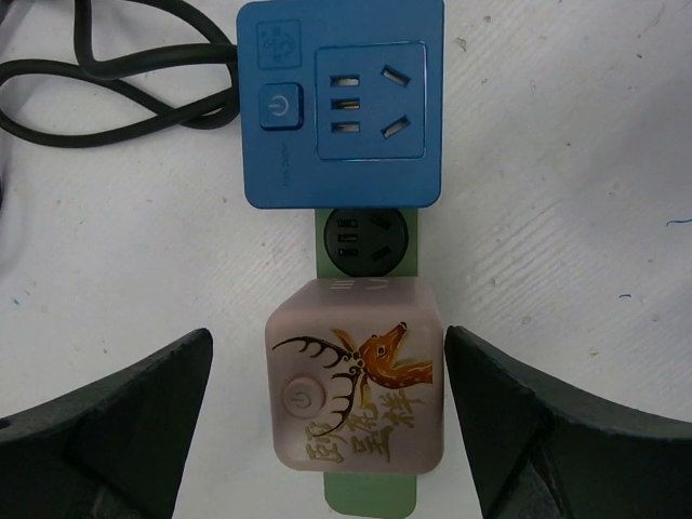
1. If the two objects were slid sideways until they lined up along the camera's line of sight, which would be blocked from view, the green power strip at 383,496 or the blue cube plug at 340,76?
the green power strip
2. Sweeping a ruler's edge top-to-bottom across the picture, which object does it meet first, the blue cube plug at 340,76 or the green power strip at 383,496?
the blue cube plug
